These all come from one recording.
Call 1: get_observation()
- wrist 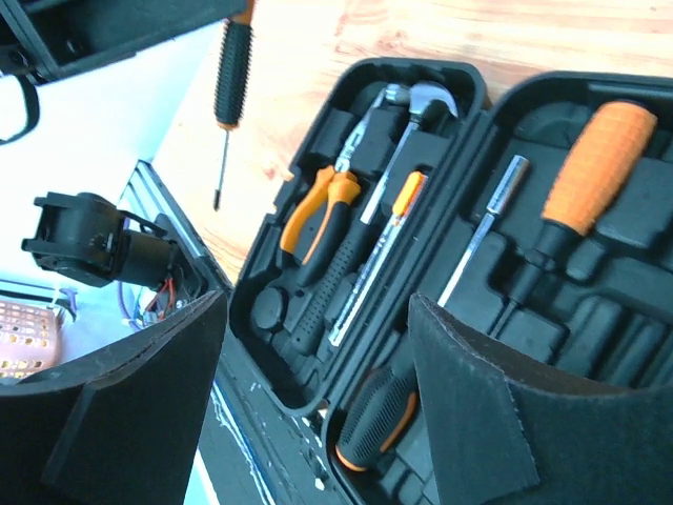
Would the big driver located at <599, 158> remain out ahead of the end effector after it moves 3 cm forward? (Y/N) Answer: Y
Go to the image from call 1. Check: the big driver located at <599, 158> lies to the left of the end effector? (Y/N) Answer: N
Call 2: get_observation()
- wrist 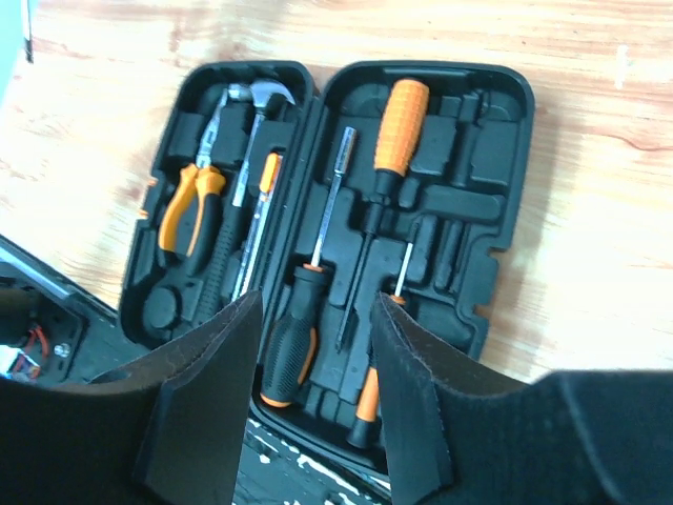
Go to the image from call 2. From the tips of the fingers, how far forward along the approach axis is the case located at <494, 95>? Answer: Approximately 15.3 cm
